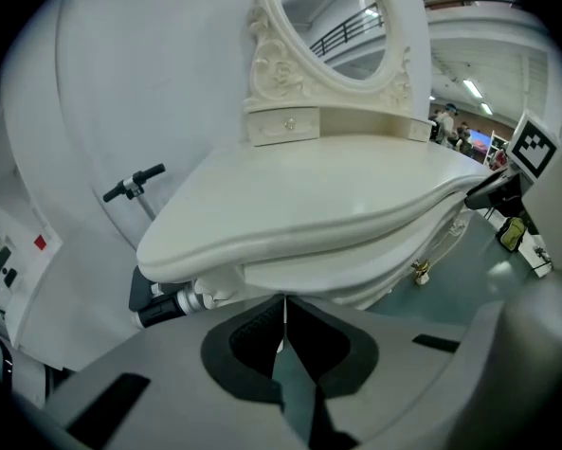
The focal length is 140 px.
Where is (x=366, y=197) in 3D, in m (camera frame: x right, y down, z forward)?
(0.070, -0.023, 0.106)

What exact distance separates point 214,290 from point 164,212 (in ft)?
0.348

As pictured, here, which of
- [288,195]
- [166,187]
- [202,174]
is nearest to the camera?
[288,195]

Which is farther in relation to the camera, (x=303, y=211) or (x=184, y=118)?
(x=184, y=118)

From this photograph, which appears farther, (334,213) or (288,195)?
(288,195)

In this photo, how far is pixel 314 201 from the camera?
4.75 inches

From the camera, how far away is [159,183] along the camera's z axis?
411 mm

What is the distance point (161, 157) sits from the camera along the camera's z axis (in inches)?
14.51

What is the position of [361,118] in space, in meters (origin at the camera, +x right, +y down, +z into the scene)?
(0.282, -0.375, 0.394)

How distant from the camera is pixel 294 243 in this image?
9.1 cm

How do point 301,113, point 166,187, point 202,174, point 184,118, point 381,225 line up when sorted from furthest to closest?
point 166,187 > point 184,118 > point 301,113 > point 202,174 > point 381,225

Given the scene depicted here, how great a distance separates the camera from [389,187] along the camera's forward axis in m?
0.115

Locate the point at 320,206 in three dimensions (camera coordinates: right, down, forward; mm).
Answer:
(30, -14, 103)

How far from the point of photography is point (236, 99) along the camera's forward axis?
337 millimetres

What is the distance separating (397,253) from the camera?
0.110m

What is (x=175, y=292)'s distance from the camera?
27.3cm

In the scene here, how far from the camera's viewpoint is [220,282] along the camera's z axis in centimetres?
14.4

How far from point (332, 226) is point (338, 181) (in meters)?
0.068

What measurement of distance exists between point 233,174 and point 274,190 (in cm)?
7.5

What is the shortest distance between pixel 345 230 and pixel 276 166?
0.127 m

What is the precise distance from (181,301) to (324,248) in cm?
34.0

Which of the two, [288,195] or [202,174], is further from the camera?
[202,174]

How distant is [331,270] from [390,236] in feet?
0.235
